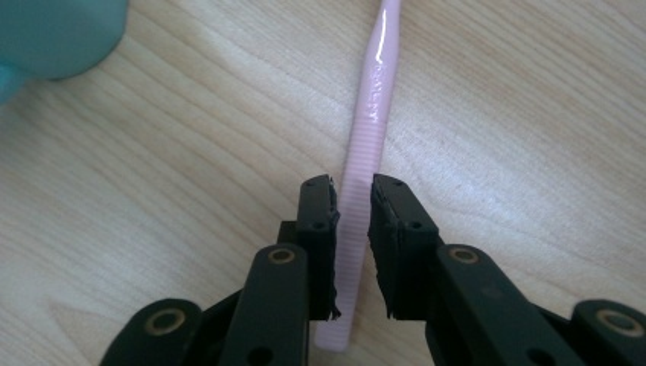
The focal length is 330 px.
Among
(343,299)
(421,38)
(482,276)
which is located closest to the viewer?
(482,276)

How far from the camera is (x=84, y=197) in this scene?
138 mm

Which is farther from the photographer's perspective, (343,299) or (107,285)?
(107,285)

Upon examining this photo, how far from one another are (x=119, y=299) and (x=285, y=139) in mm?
95

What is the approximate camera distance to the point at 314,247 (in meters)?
0.075

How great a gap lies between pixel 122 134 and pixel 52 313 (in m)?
0.080

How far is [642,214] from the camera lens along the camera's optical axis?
0.402 feet

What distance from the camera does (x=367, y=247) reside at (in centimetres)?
11.3

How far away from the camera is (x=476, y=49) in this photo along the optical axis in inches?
5.11

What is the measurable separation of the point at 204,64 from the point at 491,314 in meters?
0.133

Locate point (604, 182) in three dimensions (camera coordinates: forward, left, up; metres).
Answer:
(0.124, -0.106, 0.000)

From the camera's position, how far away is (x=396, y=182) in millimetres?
96

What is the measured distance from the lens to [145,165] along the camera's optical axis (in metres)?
0.137

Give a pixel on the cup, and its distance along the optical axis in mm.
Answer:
(57, 35), 116 mm

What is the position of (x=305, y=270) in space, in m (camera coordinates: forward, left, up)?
(0.066, 0.003, -0.017)

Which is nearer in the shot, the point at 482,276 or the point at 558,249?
the point at 482,276

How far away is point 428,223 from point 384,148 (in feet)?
0.195

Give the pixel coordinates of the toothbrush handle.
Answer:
(364, 176)

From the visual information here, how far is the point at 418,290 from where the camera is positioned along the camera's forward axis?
0.253ft
